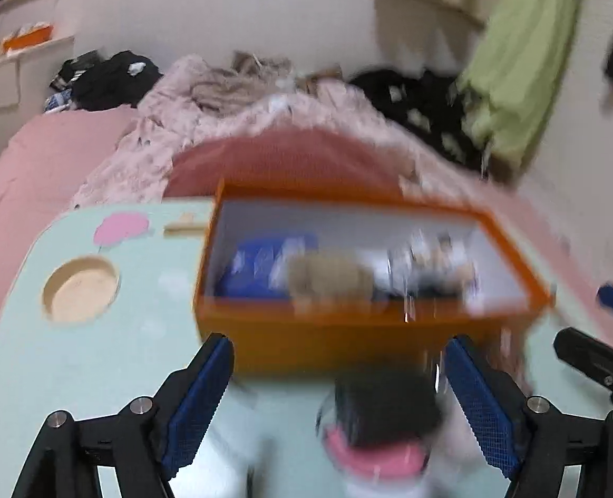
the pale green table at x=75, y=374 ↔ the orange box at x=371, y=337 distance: 0.202 m.
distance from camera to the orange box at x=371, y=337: 0.172 m.
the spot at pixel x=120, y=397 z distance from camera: 0.169 m.
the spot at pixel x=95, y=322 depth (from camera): 0.210 m.
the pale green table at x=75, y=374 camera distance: 0.173 m.
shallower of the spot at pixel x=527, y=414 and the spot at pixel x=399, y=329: The spot at pixel x=527, y=414.
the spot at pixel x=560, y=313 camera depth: 0.253 m.
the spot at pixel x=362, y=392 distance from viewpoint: 0.163 m.
